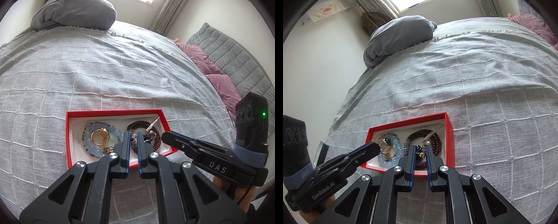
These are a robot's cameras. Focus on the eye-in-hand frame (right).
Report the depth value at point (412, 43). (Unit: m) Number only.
0.558
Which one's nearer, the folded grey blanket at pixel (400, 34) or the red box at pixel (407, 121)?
red box
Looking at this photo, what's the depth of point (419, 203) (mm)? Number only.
148
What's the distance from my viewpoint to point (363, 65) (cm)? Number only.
143.0
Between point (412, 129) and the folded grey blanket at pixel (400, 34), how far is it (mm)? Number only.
670
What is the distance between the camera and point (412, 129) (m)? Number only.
0.186
